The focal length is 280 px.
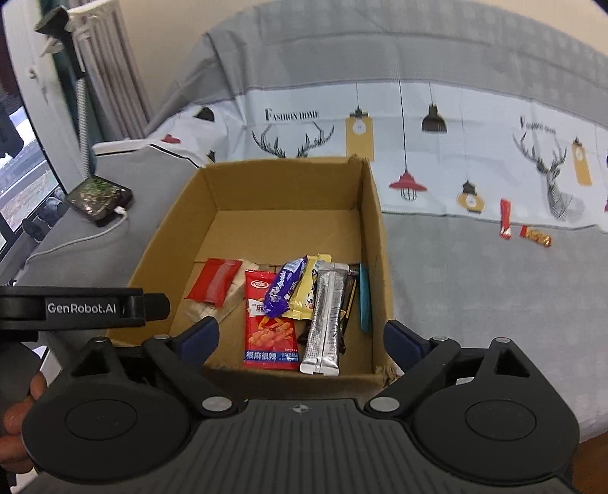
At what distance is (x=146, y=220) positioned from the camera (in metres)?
0.38

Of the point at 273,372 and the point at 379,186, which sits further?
the point at 379,186

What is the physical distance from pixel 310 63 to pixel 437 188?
0.40 meters

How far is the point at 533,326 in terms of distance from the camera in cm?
30.8

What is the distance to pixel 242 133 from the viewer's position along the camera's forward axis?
0.63 m

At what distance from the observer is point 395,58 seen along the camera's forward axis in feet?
1.65

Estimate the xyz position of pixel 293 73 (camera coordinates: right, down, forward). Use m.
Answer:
(-0.018, -0.423, 0.570)

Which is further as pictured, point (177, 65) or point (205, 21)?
point (177, 65)

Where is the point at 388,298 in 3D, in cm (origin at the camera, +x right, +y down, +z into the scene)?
(7.8, 3.9, 24.5)

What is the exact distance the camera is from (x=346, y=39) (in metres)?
0.51

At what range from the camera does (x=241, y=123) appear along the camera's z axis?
628 millimetres

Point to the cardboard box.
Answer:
(374,236)

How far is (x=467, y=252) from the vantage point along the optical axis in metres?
0.43

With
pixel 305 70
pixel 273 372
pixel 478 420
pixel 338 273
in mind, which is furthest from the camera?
pixel 305 70

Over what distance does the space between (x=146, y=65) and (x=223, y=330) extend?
3.424 feet

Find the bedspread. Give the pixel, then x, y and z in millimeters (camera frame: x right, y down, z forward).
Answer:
(475, 274), at (277, 30, 393)

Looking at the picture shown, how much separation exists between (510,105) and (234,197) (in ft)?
2.15

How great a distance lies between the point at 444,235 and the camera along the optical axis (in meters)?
0.46

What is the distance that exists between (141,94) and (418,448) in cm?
121.9
